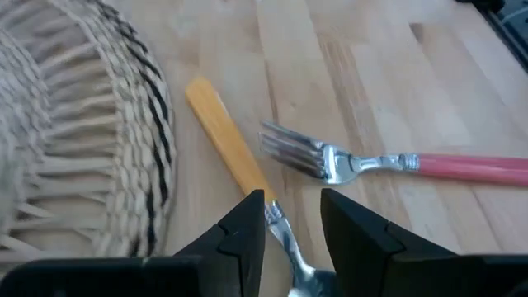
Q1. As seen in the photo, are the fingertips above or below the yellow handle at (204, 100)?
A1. The fingertips appear below the yellow handle at (204, 100) in the photo.

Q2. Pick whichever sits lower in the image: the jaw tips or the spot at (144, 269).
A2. The spot at (144, 269) is lower in the image.

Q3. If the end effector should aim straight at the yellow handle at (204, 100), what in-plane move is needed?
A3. Depth aside, aligning with the yellow handle needs a move of 1.9 in to the left and 1.1 in up.

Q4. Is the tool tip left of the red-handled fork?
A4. yep

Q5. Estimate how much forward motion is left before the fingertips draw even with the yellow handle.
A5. The gripper's remaining advance to be level with the yellow handle is 2.9 in.

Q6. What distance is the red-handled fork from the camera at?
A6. The depth of the red-handled fork is 6.2 in.

